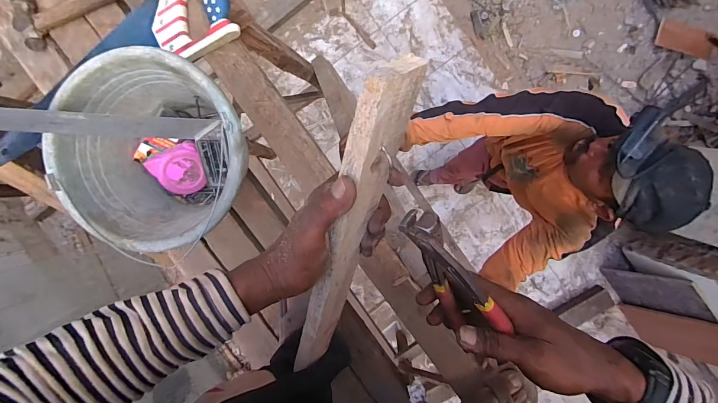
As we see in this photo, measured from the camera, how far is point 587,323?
1.955 m

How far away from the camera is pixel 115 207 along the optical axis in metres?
0.470

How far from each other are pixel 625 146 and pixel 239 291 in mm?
621

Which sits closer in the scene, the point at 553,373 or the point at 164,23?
the point at 553,373

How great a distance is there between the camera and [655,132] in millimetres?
590

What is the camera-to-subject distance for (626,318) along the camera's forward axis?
1893 millimetres

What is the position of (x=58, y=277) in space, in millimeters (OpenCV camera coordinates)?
(-1536, 388, 1760)

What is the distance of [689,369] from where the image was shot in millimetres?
1888

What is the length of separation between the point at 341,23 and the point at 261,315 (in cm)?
181.4

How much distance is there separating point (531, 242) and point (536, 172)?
0.683 ft

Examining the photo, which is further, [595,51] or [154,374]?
[595,51]

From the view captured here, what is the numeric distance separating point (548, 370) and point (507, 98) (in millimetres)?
636

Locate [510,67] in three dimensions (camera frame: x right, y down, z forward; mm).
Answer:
(839, -747, 1912)

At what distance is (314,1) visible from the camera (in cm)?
195.7

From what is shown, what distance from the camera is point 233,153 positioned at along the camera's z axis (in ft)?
1.371

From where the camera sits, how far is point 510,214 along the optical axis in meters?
1.950

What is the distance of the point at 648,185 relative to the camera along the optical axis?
596 millimetres

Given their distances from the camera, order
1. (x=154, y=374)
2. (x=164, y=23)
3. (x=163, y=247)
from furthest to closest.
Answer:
(x=164, y=23)
(x=163, y=247)
(x=154, y=374)

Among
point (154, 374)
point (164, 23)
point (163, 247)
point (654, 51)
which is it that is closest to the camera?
point (154, 374)

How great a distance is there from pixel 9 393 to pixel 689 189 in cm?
86.2

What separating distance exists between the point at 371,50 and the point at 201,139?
170.2 cm

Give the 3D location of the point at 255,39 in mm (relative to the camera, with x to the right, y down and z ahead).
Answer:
(-222, -350, 743)

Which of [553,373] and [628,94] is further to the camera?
[628,94]
